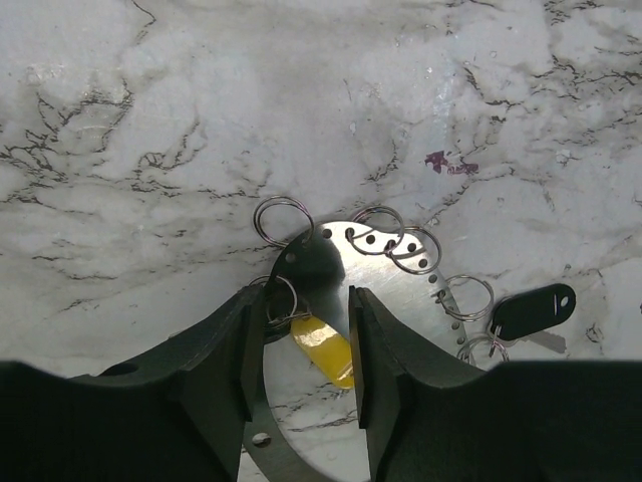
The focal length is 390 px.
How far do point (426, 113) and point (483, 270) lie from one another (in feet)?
0.256

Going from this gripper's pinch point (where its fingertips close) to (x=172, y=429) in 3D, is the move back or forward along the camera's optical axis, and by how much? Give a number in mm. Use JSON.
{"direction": "back", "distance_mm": 84}

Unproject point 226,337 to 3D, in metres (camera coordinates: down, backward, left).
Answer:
(0.023, -0.099, 0.025)

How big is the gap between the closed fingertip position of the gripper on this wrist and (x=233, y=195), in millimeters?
49

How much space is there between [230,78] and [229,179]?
0.036m

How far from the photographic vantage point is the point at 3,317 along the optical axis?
0.152m

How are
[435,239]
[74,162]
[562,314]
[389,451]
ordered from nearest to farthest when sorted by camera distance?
[389,451] < [74,162] < [435,239] < [562,314]

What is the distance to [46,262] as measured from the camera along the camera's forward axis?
14.9cm

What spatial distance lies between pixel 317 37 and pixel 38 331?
0.519 ft

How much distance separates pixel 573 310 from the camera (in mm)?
200

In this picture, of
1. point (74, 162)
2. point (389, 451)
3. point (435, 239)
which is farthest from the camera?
point (435, 239)

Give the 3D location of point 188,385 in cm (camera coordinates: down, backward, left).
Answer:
(2.6, -7.2, 2.5)

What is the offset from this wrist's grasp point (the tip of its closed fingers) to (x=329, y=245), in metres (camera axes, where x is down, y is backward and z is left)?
(-0.019, -0.018, -0.009)

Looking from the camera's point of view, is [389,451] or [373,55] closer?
[389,451]

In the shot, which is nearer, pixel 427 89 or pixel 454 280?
pixel 427 89

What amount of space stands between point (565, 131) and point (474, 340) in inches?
4.19

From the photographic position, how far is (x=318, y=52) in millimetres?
146

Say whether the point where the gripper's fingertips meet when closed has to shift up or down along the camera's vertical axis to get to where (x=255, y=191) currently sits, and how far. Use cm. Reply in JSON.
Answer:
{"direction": "up", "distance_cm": 4.0}

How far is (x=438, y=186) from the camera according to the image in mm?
170

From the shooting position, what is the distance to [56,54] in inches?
5.14

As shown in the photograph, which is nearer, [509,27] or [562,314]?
[509,27]

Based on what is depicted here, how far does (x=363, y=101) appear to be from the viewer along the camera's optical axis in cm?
15.4

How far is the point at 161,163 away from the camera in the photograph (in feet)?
0.480

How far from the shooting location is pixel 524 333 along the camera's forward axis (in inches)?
7.74

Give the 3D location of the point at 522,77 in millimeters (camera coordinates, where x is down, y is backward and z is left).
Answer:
(-70, -163, -83)

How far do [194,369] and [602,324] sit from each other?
222mm

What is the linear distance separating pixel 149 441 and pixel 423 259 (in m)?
0.141
